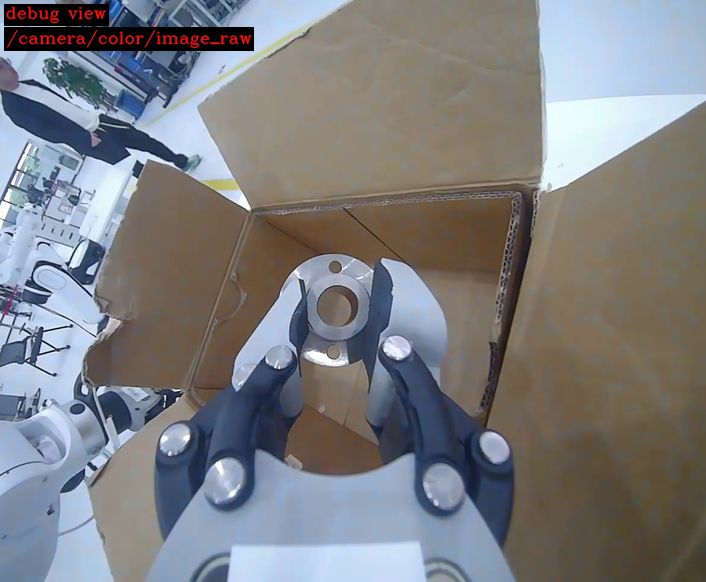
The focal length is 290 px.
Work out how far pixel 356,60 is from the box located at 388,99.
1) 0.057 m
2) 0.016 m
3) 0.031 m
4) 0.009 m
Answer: 3
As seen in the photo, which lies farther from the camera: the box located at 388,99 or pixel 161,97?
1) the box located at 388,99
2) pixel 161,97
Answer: 2
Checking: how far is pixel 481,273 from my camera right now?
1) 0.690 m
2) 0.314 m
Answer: 2
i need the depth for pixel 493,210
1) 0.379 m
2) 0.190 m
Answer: 2
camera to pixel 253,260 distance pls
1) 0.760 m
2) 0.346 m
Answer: 2
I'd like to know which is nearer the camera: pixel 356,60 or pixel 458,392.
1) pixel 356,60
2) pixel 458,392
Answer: 1
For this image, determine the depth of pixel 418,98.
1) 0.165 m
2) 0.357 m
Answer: 1
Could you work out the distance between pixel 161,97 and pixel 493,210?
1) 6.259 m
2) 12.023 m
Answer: 1
